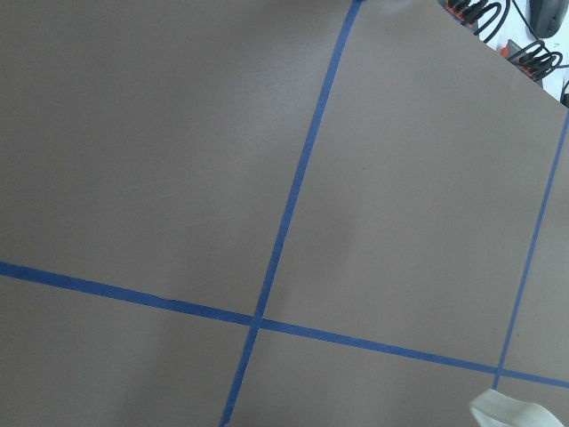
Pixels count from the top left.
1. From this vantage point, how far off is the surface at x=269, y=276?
16.1in.
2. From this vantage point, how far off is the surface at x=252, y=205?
15.5in.
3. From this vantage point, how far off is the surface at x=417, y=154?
19.1in.
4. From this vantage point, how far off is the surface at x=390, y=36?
17.9in.
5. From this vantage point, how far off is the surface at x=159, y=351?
14.3in.
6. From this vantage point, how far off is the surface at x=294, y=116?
16.1in.
